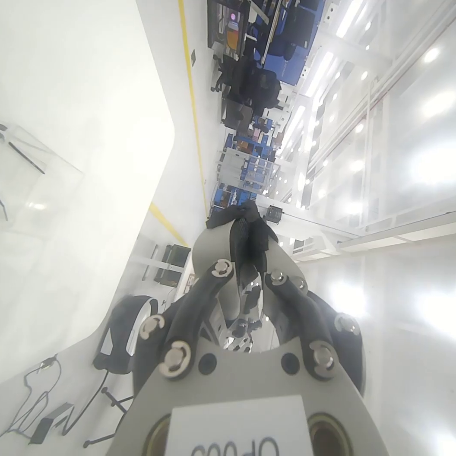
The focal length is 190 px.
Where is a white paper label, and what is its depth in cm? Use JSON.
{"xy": [271, 426], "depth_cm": 4.6}
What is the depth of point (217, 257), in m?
0.116
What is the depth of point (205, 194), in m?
4.619
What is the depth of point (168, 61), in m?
1.612
